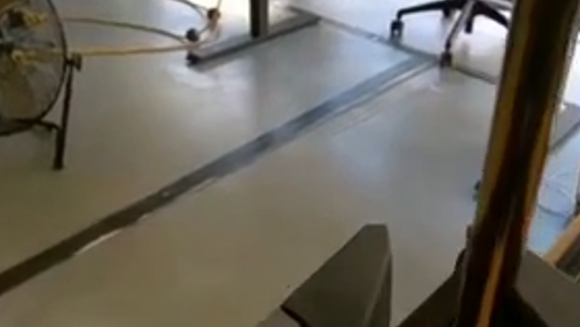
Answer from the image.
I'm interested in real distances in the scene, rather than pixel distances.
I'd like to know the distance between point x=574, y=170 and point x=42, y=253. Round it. ~1.6 m.
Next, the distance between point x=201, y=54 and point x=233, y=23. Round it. ~0.4 m.
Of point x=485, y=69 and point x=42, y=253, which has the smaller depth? Point x=42, y=253.
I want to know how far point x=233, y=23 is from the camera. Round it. ~3.1 m.
